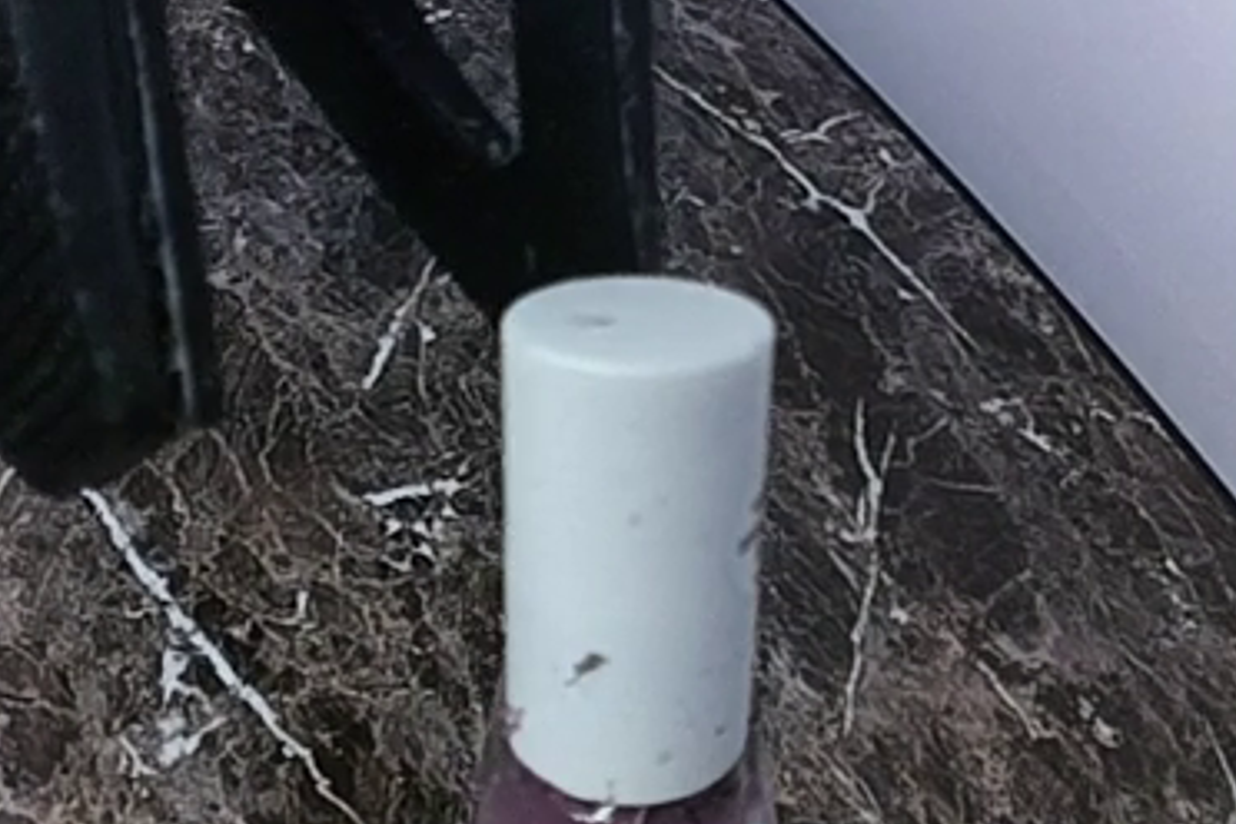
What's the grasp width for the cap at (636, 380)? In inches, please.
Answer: Approximately 0.6 in.
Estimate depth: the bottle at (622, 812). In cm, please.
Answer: It's 6.9 cm away.
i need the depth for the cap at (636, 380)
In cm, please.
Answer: Roughly 5.9 cm from the viewpoint.
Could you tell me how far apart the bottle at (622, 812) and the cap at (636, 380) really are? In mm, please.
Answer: Around 31 mm, point to point.
